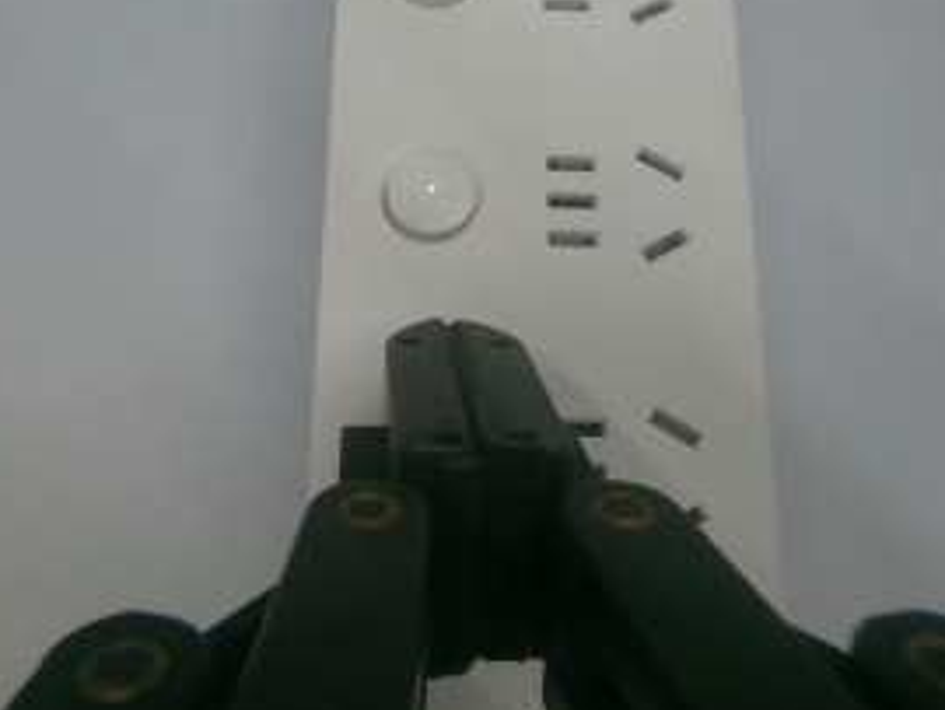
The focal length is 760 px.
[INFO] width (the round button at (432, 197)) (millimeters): 15
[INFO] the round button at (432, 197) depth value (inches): 5
